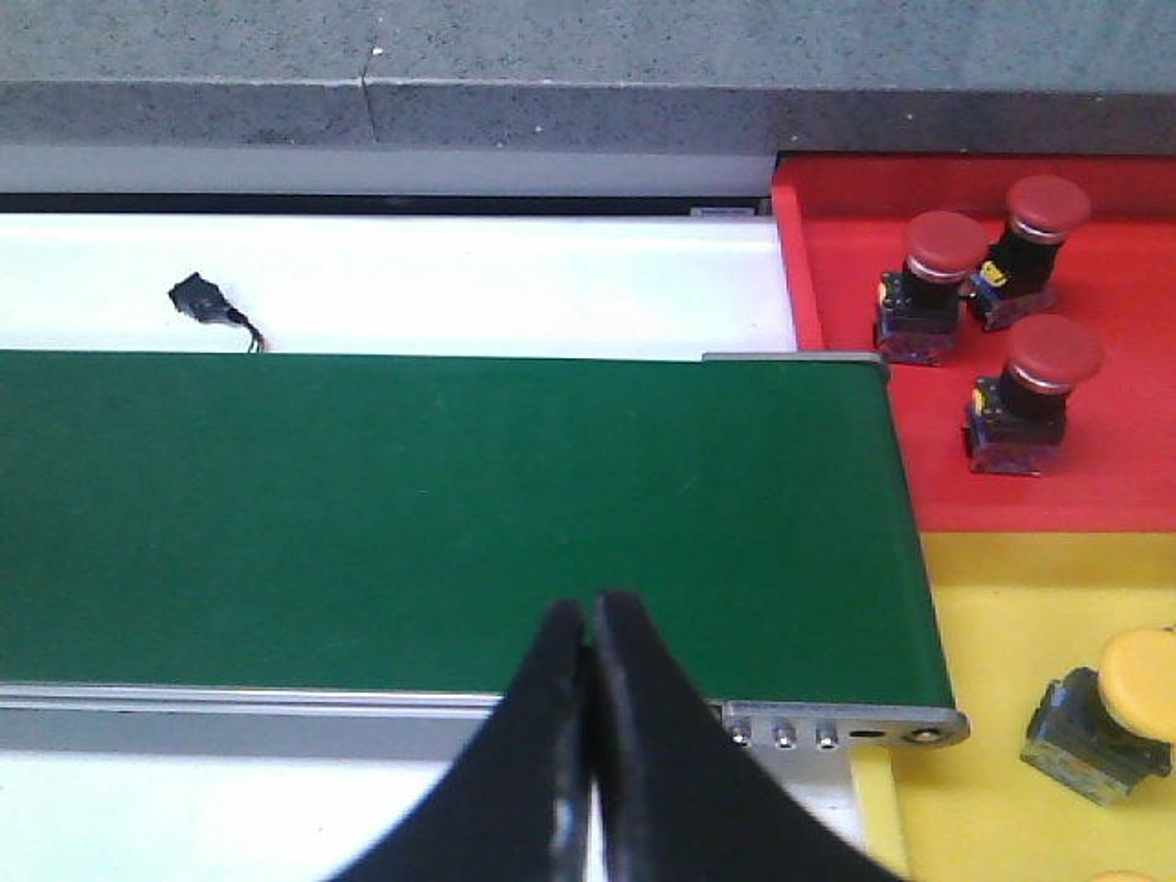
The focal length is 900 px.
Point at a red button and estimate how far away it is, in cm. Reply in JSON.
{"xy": [1048, 203], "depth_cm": 43.4}
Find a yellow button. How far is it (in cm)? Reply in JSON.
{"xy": [1136, 671], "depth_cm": 29.4}
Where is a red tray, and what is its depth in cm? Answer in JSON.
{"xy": [842, 206], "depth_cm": 53.4}
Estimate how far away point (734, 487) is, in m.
0.35
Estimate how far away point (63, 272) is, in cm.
53.0
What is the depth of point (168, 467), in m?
0.36
